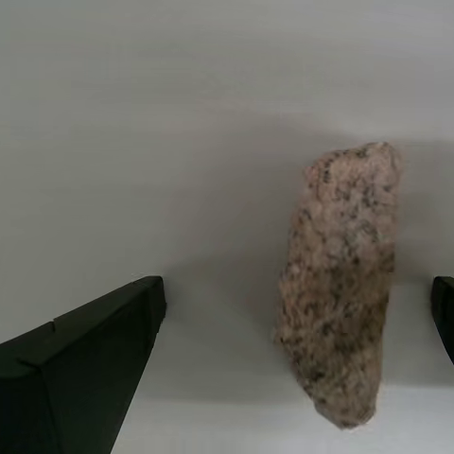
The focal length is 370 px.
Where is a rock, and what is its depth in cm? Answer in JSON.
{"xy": [335, 279], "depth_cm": 7.7}
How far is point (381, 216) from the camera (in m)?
0.082
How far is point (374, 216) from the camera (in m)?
0.081
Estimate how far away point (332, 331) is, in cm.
7.8
